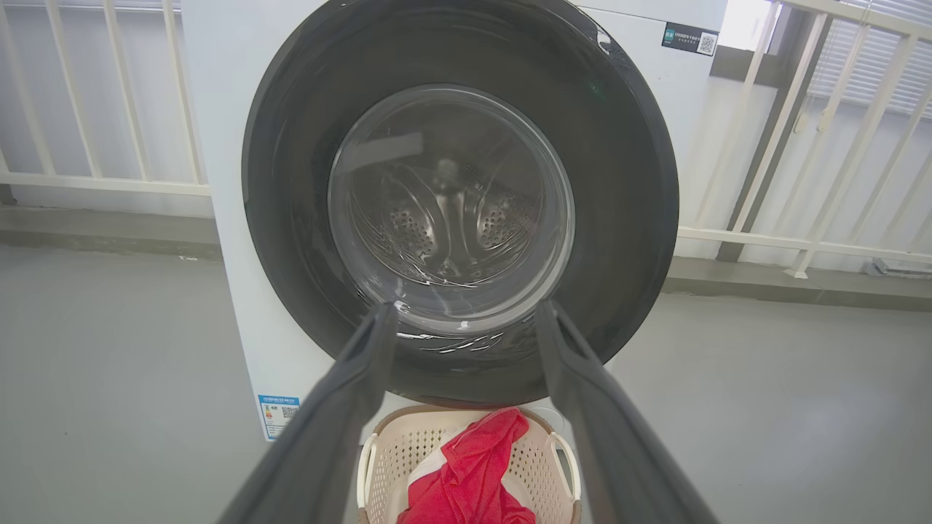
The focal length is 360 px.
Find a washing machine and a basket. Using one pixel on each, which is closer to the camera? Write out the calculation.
Washing machine: at (445, 137), depth: about 42.8 cm
Basket: at (412, 430), depth: about 57.1 cm
Depths: 42.8 < 57.1
Answer: washing machine
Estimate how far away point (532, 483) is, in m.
0.56
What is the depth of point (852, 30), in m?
1.08
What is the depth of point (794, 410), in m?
0.82
